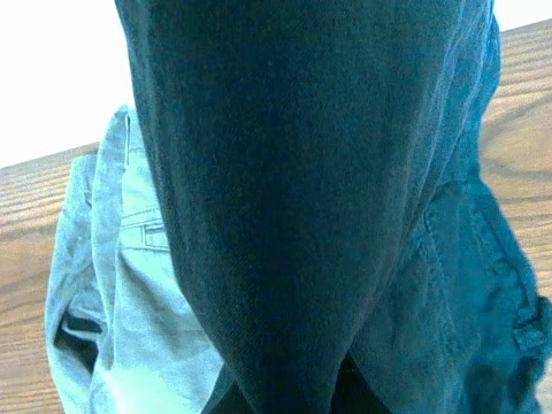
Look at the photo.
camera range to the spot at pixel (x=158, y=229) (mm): 304
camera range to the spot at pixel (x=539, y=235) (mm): 256
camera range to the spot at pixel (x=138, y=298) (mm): 287
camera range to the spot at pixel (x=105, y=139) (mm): 332
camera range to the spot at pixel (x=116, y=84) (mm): 284
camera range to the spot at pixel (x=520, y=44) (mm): 291
